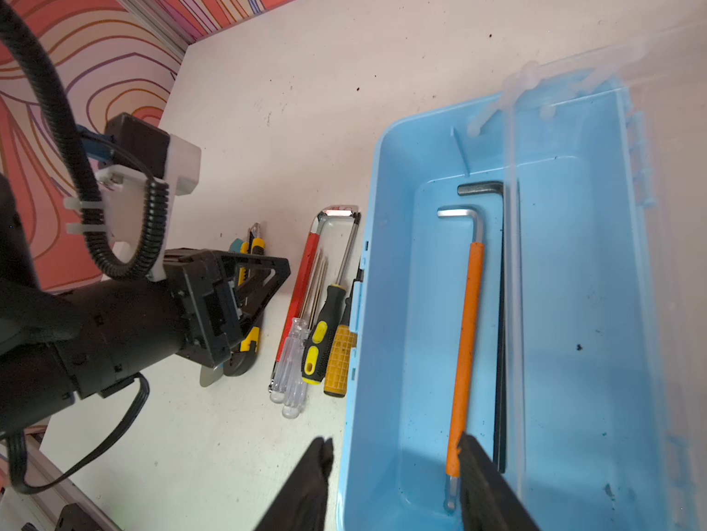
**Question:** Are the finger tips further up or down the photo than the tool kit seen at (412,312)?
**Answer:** down

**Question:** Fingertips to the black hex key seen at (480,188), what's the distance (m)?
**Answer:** 0.217 m

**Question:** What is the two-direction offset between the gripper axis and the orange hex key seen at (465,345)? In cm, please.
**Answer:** 6.0 cm to the right; 5.9 cm down

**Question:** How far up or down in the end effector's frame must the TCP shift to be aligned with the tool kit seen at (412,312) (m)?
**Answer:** 0.057 m down

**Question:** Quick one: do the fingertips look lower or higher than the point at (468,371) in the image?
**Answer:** lower

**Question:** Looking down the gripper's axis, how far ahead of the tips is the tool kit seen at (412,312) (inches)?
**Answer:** 6.3 in

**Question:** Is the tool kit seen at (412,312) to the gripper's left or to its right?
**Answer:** right

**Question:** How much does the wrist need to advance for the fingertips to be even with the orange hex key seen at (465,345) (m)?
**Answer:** 0.121 m

